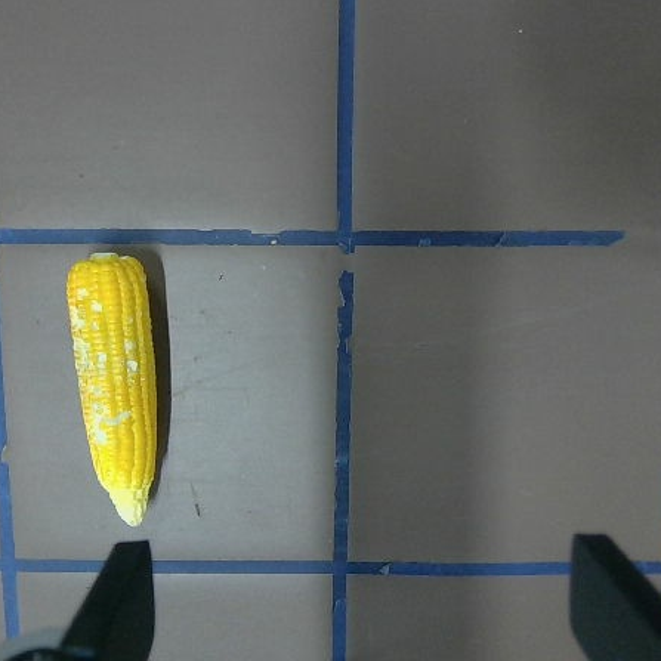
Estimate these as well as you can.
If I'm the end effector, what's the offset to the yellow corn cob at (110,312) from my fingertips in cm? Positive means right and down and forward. (-14, -2, +28)
